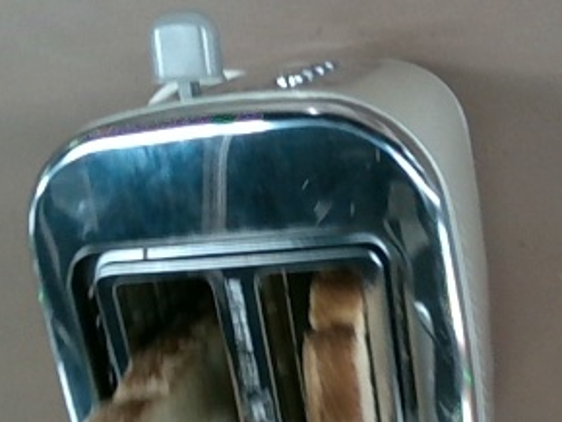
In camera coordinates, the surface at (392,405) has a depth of 10 in.
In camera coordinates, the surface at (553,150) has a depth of 15 in.
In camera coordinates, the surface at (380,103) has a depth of 10 in.
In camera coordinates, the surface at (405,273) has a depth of 10 in.
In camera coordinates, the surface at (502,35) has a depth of 15 in.
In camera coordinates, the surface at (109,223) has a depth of 10 in.
